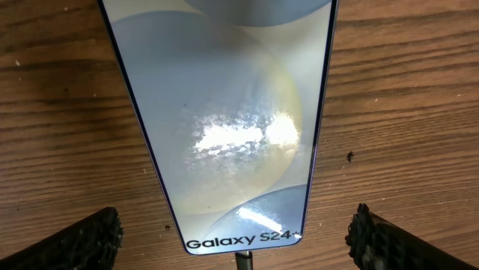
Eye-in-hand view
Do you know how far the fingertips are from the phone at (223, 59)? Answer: 6 cm
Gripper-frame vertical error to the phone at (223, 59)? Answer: up: 6 cm
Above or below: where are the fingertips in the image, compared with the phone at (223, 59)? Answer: below
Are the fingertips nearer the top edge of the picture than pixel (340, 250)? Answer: yes
